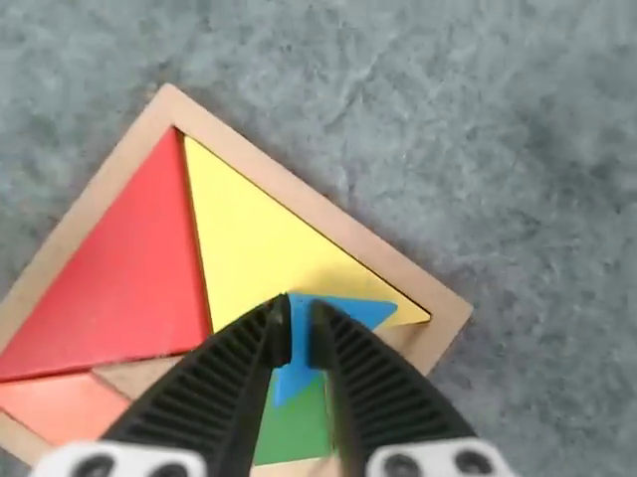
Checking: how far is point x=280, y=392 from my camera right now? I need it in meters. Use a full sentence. From the lens, point x=280, y=392 is about 0.134 m away.
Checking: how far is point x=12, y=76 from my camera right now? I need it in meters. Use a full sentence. From the lens, point x=12, y=76 is about 0.143 m away.
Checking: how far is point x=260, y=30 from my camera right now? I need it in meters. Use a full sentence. From the lens, point x=260, y=30 is about 0.149 m away.
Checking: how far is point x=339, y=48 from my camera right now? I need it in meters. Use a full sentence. From the lens, point x=339, y=48 is about 0.150 m away.
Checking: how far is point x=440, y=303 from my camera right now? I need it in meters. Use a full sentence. From the lens, point x=440, y=303 is about 0.145 m away.
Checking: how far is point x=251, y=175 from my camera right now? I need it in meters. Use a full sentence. From the lens, point x=251, y=175 is about 0.140 m away.
